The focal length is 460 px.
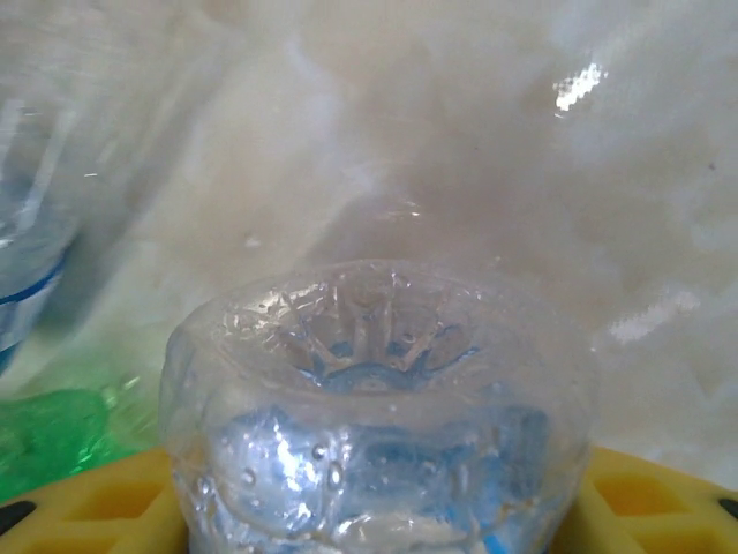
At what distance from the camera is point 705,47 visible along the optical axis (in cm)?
8.7

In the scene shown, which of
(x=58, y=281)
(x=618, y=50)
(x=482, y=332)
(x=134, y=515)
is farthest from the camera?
(x=58, y=281)

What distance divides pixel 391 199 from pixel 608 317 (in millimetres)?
58

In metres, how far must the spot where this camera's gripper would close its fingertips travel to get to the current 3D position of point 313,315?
0.041

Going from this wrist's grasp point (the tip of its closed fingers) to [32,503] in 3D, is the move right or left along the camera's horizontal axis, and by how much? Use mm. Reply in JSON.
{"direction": "left", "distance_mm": 48}

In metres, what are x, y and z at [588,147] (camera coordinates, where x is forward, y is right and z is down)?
(0.096, 0.047, -0.029)

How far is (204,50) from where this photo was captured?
10.9 centimetres

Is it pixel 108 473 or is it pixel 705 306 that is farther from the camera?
pixel 705 306

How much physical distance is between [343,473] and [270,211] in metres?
0.074

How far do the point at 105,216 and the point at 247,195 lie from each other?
0.046 meters

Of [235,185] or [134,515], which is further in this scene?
[235,185]

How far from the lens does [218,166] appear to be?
117 millimetres

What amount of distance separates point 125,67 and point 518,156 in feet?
0.329

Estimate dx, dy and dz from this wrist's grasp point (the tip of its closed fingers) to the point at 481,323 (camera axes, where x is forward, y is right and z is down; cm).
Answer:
(2.1, 2.8, -2.5)

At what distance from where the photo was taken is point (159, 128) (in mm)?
117

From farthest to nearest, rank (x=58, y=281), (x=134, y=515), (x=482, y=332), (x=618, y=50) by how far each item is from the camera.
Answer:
(x=58, y=281) → (x=482, y=332) → (x=618, y=50) → (x=134, y=515)

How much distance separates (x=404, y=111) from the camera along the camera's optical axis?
4.04 inches

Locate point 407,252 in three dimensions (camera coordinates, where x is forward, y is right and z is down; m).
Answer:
(0.112, 0.009, -0.007)

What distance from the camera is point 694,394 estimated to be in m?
0.106

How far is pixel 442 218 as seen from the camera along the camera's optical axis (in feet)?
0.353

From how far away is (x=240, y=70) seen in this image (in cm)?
10.8

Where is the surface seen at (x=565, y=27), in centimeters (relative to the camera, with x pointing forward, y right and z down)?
(9.1, 4.0, -5.2)

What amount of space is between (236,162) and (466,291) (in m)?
0.067

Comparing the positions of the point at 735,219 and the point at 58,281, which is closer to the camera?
the point at 735,219

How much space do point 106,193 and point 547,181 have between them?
0.381ft

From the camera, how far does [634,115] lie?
9.3 cm

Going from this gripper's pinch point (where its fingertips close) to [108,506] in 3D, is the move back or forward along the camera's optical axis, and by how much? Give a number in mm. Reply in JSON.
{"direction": "back", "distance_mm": 26}
